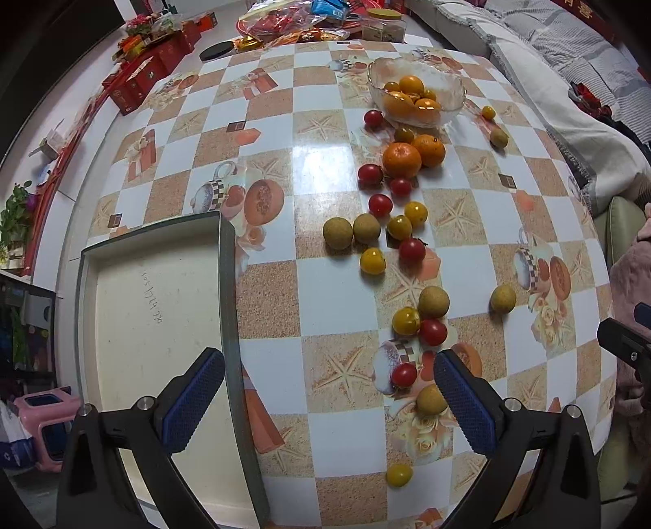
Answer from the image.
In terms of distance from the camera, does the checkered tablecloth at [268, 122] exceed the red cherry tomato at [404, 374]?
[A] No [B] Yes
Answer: B
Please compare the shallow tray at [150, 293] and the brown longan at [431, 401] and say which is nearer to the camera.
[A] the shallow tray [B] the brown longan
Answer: B
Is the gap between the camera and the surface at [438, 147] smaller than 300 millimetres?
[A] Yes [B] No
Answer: A
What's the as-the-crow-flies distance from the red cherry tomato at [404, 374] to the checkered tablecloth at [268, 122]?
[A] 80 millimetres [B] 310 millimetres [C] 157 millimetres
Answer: B
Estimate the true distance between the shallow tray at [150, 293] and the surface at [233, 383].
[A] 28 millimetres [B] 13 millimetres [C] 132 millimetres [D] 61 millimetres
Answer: C
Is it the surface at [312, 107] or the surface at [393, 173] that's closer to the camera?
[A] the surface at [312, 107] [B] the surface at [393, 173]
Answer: B
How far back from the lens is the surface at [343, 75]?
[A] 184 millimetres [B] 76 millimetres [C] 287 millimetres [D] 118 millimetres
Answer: C
